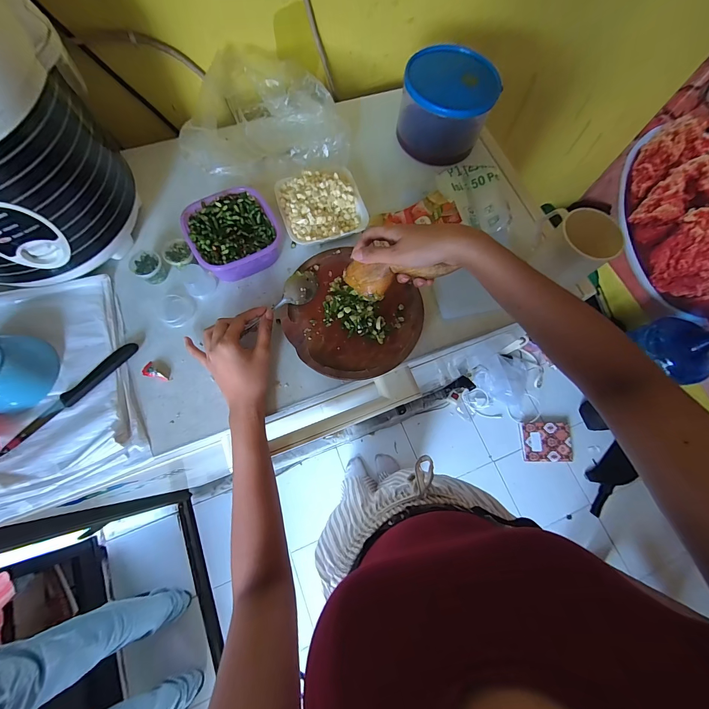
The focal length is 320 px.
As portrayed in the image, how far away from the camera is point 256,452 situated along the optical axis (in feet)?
1.251

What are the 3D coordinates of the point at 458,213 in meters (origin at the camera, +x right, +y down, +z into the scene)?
(0.150, -0.203, 0.462)

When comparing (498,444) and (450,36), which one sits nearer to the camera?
(450,36)

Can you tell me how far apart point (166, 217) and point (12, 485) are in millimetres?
397

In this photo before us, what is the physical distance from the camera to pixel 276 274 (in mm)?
483

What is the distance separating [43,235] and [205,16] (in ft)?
1.389

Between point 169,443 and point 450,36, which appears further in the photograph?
point 450,36

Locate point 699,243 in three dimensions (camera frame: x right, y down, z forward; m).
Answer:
(1.256, -0.405, 1.166)

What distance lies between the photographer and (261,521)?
36.3 centimetres

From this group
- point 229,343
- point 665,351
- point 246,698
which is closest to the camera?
point 246,698

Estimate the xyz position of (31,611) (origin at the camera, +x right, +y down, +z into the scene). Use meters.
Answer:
(-0.955, 0.760, 0.946)

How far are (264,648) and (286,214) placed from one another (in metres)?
0.497

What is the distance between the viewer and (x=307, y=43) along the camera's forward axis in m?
0.540

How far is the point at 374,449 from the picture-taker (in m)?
1.378

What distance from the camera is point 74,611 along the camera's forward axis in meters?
1.010

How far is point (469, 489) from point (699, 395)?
134.4 centimetres

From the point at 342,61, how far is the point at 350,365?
578 millimetres

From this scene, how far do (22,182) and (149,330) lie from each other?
0.636 feet

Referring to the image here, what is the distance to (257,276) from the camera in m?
0.480

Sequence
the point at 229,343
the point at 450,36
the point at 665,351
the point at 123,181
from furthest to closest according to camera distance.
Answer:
the point at 665,351 → the point at 450,36 → the point at 123,181 → the point at 229,343

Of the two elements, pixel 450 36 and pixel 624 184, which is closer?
pixel 450 36

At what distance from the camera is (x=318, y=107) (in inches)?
20.57

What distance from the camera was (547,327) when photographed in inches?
12.01
